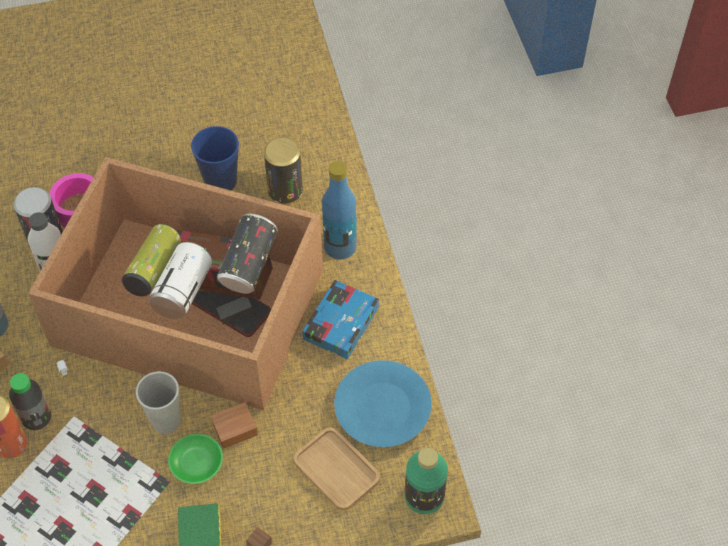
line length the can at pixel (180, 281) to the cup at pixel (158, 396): 0.20 meters
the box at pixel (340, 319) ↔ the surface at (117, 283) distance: 0.41 meters
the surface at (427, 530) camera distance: 2.03 meters
